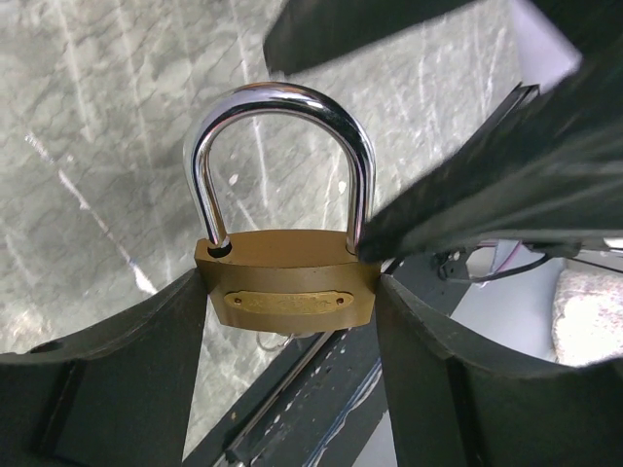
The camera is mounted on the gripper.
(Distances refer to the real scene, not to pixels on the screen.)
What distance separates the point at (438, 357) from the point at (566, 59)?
0.678m
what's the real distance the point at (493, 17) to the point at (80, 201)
0.538m
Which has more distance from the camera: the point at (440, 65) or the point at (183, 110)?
the point at (440, 65)
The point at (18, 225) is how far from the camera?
0.184m
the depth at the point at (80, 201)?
0.200m
